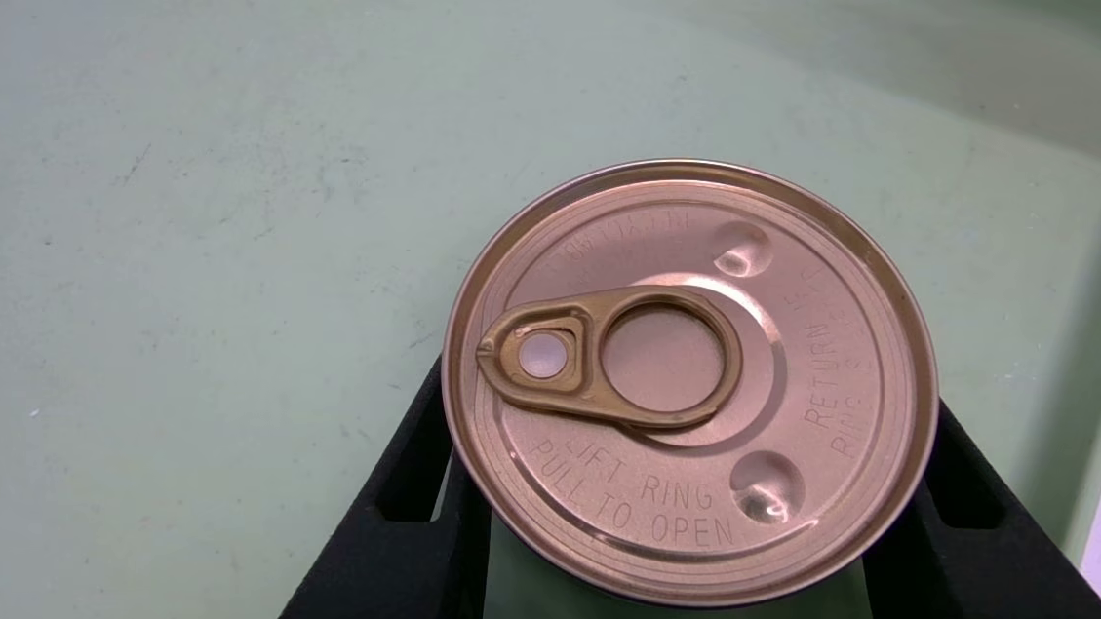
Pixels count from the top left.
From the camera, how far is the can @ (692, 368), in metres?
about 0.089 metres

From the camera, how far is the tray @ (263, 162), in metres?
about 0.156 metres

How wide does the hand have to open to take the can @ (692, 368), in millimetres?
about 66 millimetres

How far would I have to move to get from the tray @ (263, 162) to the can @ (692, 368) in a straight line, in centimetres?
about 12.9 centimetres

